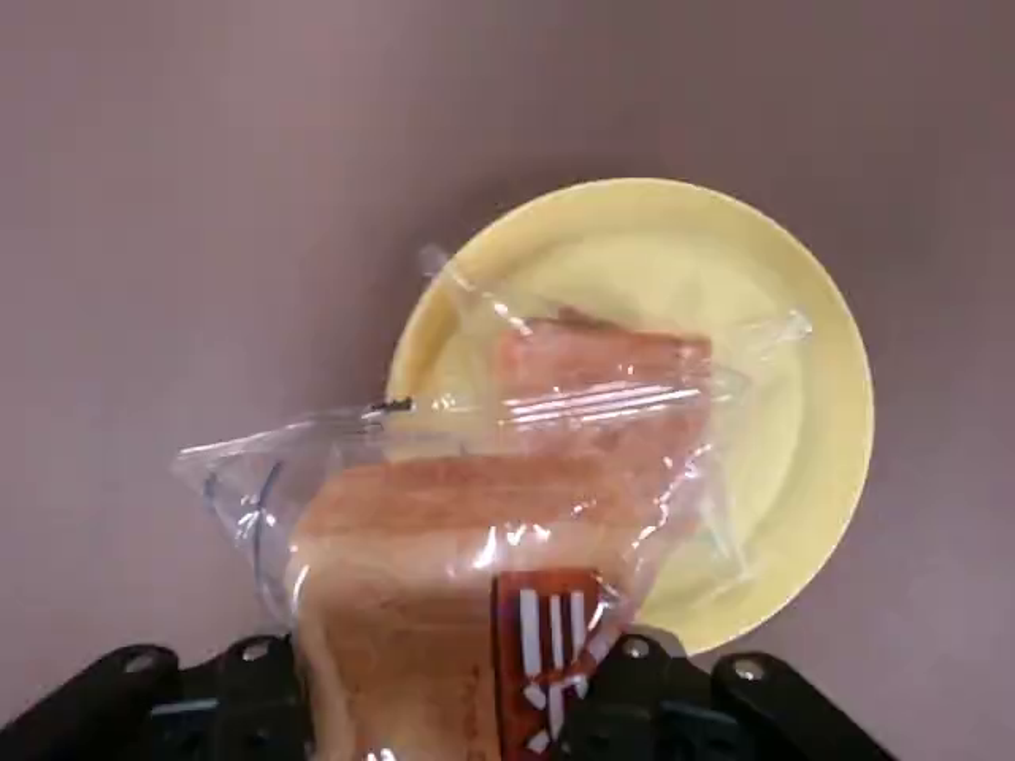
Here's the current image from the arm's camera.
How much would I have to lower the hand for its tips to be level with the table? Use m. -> 0.095 m
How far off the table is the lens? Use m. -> 0.247 m
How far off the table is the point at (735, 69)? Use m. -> 0.000 m
